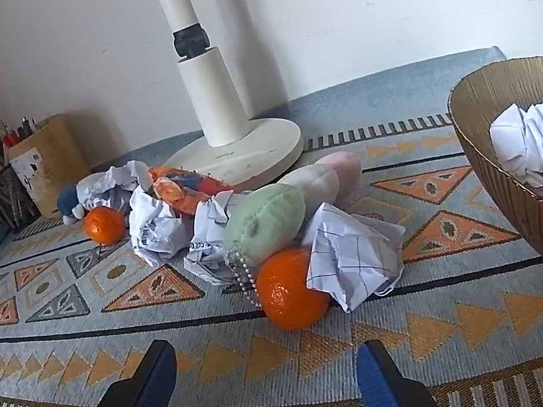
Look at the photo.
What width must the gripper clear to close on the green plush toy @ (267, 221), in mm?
31 mm
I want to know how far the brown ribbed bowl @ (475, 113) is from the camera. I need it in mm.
191 mm
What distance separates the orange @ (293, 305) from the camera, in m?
0.16 m
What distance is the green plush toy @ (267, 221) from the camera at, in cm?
17 cm
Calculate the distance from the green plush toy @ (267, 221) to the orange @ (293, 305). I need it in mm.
41 mm
